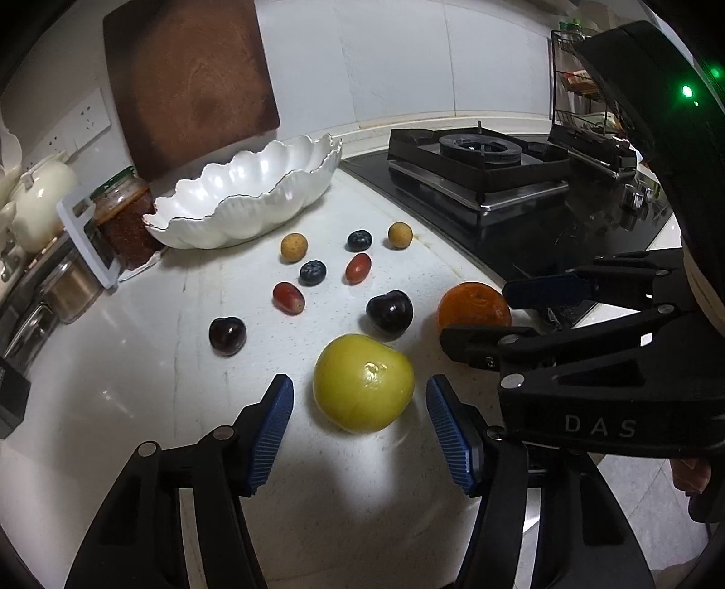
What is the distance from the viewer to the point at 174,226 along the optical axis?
223mm

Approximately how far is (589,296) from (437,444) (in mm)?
113

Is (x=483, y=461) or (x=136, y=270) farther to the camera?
(x=136, y=270)

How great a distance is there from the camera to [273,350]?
0.608ft

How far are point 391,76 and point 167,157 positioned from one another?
17.77 inches

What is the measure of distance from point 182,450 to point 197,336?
0.166m

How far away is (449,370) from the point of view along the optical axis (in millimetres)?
155

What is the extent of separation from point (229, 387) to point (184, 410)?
4.1 cm

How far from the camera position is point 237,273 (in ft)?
0.852

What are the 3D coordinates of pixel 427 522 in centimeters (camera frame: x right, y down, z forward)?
(3.2, 10.0, 9.9)

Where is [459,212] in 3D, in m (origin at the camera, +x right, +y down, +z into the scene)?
(0.105, -0.100, 0.267)

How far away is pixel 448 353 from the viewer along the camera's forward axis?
135mm

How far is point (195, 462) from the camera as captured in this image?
5.7 centimetres

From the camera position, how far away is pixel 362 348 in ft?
0.399

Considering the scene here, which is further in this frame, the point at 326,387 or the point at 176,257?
the point at 176,257

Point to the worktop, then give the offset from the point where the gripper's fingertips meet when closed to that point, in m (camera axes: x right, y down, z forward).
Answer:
[136,384], offset (-0.194, 0.032, 0.048)

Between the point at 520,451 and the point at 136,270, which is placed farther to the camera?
the point at 136,270

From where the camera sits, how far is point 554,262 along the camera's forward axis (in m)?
0.196

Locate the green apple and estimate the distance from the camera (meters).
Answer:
(363, 382), 0.114 meters
